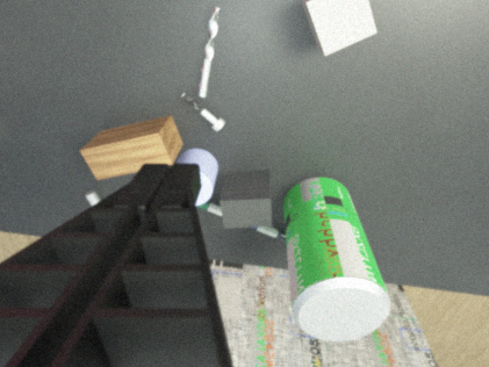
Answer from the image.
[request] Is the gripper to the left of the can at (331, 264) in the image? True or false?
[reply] True.
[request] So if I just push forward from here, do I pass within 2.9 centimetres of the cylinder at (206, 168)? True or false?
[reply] False.
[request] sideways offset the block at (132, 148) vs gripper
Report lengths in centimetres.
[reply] Left: 6.7 centimetres.
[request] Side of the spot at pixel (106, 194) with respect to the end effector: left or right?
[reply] Left.
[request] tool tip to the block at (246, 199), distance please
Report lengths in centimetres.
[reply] About 13.8 centimetres.
